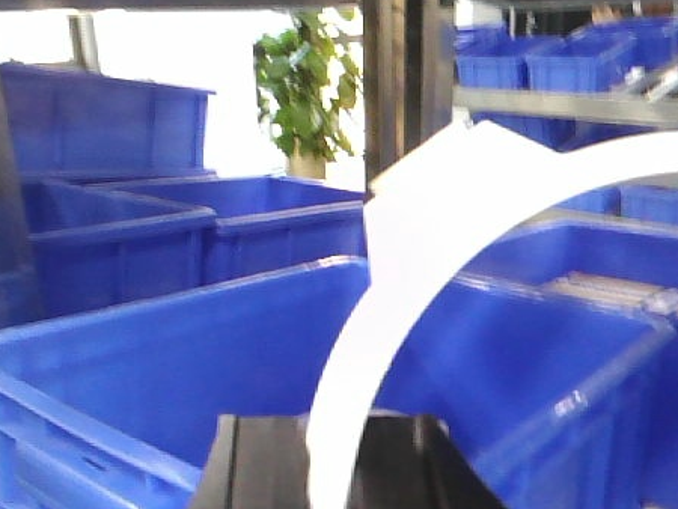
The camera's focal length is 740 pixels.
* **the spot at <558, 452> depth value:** 41 centimetres
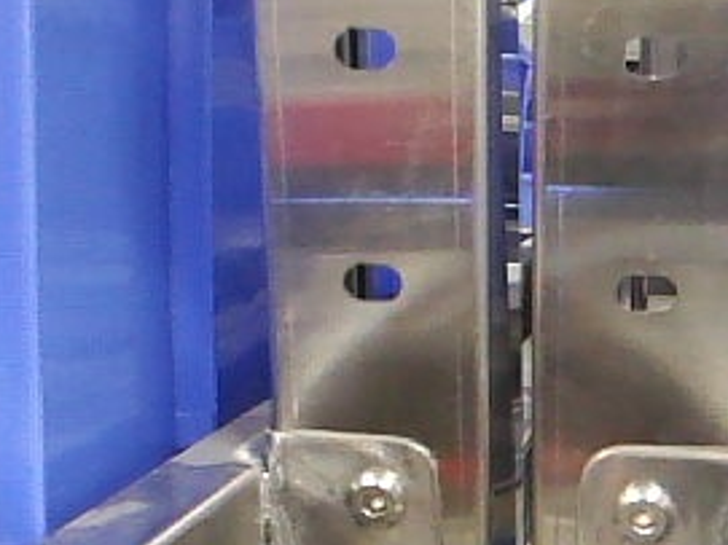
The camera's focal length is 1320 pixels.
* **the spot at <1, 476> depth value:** 26 centimetres
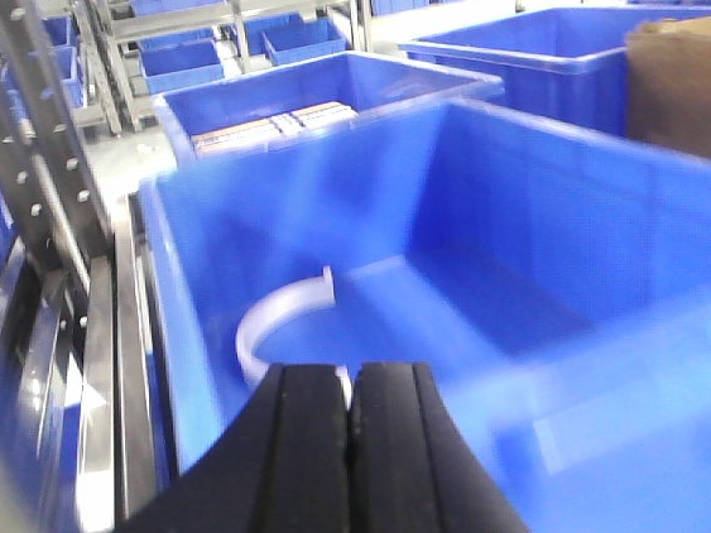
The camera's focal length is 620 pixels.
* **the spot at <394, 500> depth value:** 8 centimetres
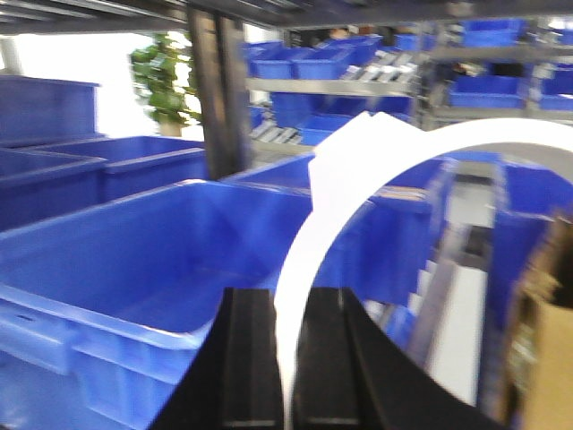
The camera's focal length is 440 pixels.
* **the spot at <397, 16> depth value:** 87 centimetres
